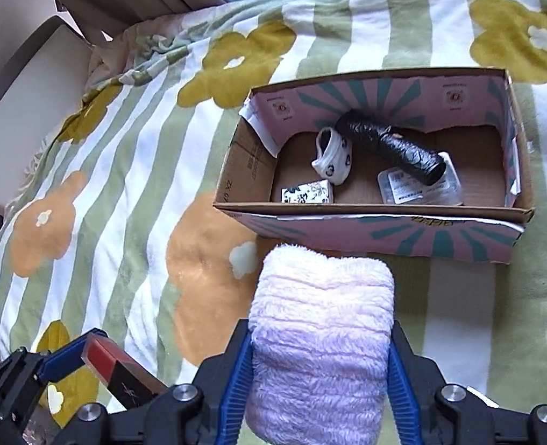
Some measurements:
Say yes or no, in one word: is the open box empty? No
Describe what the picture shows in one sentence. A gripper holds a fluffy white object over a striped, flowered cloth, near an open box with a few small items inside.
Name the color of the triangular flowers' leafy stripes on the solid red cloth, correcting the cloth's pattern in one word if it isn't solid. Striped
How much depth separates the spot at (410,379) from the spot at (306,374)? 0.8 in
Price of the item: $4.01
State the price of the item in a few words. $4.01
